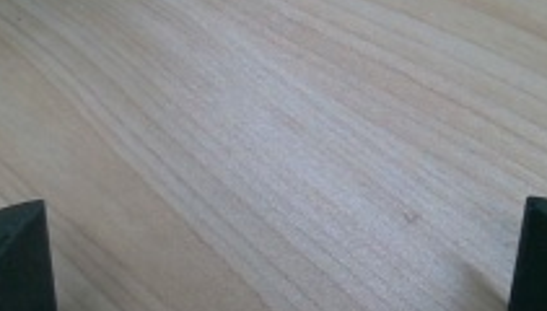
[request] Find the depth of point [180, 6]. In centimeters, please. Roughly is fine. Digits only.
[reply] 13
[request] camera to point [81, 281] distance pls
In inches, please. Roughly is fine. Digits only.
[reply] 4
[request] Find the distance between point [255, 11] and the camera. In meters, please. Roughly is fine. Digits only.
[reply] 0.13
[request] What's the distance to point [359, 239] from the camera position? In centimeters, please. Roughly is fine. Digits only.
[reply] 10
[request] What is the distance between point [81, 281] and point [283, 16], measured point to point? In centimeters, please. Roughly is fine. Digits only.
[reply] 8
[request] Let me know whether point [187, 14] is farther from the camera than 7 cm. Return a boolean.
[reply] true
